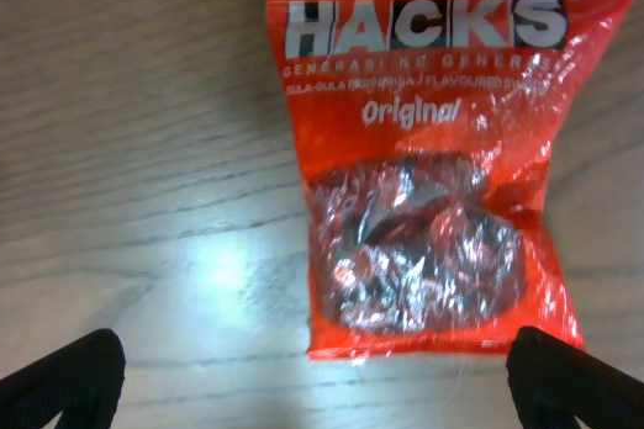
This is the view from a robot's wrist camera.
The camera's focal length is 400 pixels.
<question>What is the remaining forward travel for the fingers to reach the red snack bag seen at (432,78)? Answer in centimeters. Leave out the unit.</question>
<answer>5.9</answer>
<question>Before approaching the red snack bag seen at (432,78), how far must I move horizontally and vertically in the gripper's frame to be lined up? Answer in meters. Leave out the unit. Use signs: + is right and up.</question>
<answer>[+0.037, +0.058]</answer>
